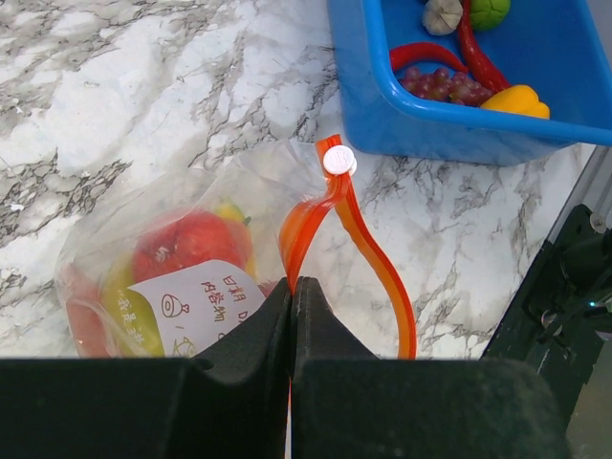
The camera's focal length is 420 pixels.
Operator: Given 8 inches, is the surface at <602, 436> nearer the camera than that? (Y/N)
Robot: N
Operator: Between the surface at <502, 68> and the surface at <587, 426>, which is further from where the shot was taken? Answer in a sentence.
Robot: Between the surface at <587, 426> and the surface at <502, 68>, the one lying at greater depth is the surface at <502, 68>.
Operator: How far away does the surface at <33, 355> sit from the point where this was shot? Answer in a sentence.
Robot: In this image, the depth of the surface at <33, 355> is roughly 12.2 inches.
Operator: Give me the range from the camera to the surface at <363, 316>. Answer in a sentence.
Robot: The distance from the camera to the surface at <363, 316> comes out to 15.6 inches.
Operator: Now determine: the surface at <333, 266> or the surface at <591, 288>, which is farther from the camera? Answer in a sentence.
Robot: Checking the surface at <333, 266> against the surface at <591, 288>, the farther from the camera turns out to be the surface at <591, 288>.
